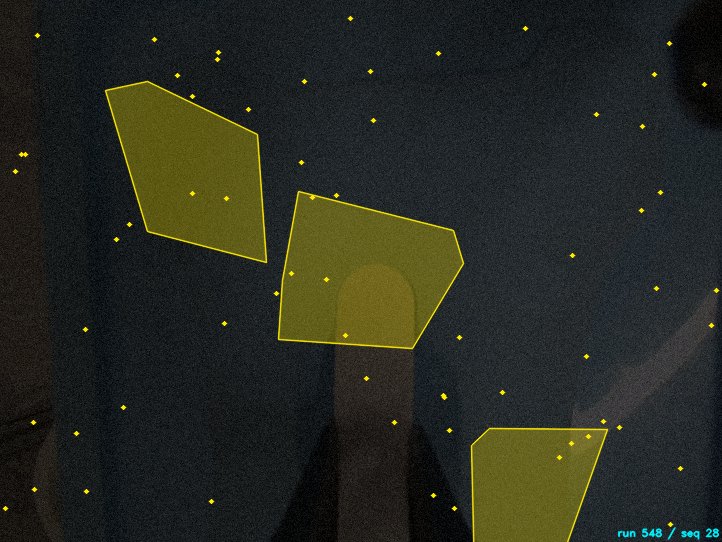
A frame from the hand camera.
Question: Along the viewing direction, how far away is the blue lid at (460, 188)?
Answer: Approximately 0.087 metres.

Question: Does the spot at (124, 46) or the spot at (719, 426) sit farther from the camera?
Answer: It's the spot at (124, 46).

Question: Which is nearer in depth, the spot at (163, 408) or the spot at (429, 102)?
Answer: The spot at (429, 102) is in front.

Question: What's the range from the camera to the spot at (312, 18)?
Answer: About 0.092 metres.

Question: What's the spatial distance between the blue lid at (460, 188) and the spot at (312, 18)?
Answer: Best guess: 0.066 metres.

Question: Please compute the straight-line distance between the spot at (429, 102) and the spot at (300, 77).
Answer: They're about 0.040 metres apart.

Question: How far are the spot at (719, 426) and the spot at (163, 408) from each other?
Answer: I'd say 0.169 metres.

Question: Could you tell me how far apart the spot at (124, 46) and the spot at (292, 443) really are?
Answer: Estimated: 0.133 metres.

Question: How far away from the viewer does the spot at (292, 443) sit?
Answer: Estimated at 0.099 metres.

